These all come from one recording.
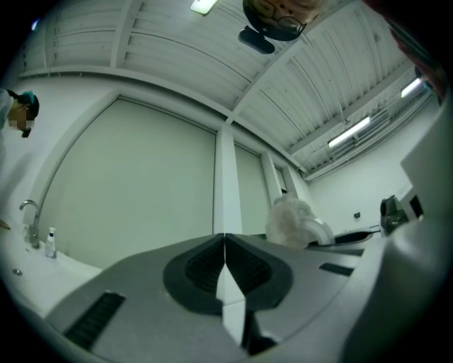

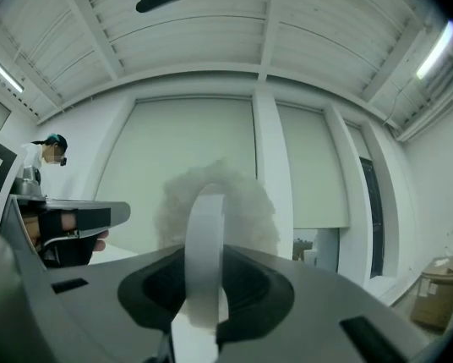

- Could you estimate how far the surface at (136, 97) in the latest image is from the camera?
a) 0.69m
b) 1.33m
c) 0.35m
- b
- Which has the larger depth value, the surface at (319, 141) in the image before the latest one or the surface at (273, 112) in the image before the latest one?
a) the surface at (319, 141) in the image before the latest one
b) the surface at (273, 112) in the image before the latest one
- a
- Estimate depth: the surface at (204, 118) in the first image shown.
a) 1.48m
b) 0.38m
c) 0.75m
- a
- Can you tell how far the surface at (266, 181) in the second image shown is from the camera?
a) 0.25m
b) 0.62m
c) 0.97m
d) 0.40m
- c
